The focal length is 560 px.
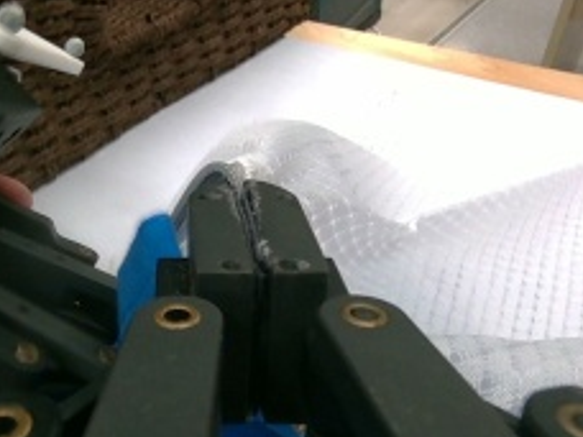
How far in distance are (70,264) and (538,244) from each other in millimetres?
215

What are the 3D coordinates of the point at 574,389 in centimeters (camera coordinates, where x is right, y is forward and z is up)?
(3.1, 6.8, -1.9)

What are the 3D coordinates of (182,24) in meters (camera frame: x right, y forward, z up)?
(-0.071, 0.355, 0.127)

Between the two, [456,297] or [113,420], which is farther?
[456,297]

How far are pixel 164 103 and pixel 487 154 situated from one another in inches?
7.93

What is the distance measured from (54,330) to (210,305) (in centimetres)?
6.4

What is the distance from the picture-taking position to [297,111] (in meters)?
0.368

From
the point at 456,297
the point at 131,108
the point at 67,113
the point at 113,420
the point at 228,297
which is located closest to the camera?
the point at 113,420

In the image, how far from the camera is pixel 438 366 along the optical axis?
6.7cm

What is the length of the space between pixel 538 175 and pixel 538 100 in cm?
8.8

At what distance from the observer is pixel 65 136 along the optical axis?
303 mm

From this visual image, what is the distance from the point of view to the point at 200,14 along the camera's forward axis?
36.8 centimetres

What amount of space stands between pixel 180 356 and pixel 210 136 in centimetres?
29.1

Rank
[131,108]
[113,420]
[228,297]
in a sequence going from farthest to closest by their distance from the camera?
1. [131,108]
2. [228,297]
3. [113,420]

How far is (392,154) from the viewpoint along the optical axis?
0.330 m

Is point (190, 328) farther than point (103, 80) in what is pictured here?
No

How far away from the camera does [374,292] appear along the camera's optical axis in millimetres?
249

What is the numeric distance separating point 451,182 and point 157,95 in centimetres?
18.9

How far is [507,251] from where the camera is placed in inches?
10.80

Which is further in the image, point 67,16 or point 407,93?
point 407,93

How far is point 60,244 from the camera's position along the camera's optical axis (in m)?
0.175

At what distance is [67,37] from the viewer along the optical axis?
27.8 cm

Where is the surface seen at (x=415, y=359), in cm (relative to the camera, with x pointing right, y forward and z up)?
(1.4, 6.8, -1.6)
